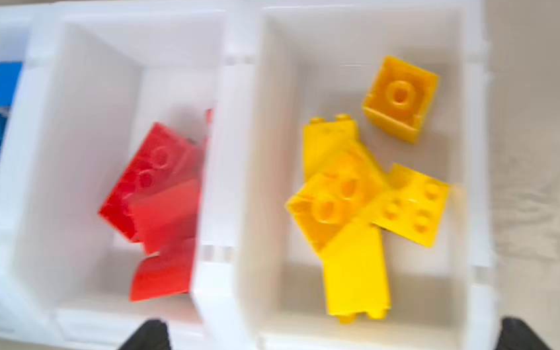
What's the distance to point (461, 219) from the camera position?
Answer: about 7.7 in
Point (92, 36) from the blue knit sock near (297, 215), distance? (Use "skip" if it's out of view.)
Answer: skip
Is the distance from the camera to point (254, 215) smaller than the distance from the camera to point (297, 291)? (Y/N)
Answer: Y
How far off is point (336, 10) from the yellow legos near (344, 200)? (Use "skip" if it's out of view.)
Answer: about 3.5 in
